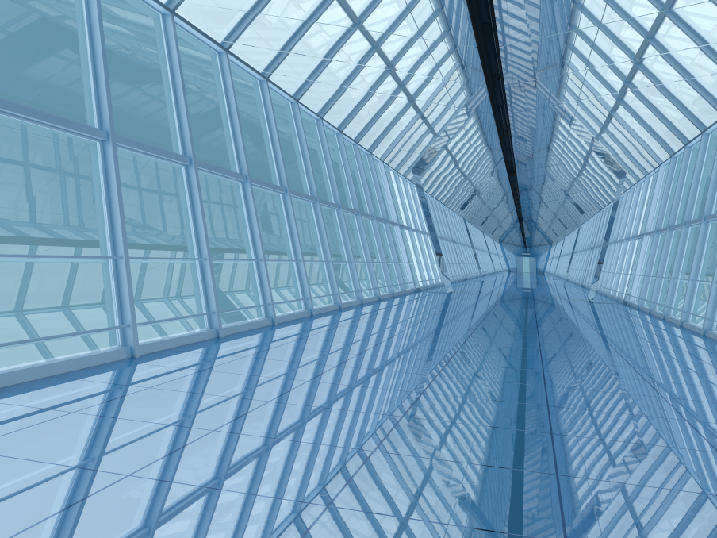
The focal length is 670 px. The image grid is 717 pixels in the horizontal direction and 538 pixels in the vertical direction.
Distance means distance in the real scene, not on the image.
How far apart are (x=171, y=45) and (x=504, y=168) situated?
37.8 ft

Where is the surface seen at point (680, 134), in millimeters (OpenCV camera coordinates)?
(8013, -3234, 16710)

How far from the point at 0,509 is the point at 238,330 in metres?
6.67

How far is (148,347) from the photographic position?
24.9 ft

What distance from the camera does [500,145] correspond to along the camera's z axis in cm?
1488

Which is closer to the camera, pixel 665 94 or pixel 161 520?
pixel 161 520

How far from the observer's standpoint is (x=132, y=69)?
4137cm

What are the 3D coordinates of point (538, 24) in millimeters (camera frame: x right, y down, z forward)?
(2033, -2619, 7121)

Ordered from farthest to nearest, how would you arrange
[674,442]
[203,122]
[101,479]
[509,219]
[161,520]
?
1. [509,219]
2. [203,122]
3. [674,442]
4. [101,479]
5. [161,520]

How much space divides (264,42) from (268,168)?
22.4 metres

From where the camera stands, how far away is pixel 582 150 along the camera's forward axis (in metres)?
17.0

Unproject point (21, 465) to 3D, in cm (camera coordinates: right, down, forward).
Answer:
(-167, 92, 377)

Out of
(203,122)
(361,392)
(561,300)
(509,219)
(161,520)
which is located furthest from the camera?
(509,219)

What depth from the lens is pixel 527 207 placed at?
106 ft

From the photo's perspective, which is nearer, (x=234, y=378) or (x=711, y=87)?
(x=234, y=378)

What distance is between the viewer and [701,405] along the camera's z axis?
21.2 feet

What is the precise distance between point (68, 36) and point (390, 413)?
154 feet

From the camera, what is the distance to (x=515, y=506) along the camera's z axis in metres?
3.64

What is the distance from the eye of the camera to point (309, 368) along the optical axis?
7.20m

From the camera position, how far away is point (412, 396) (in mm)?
6118

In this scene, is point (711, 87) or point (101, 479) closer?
point (101, 479)

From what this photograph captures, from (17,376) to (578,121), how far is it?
10780 mm

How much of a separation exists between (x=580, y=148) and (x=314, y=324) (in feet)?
29.1
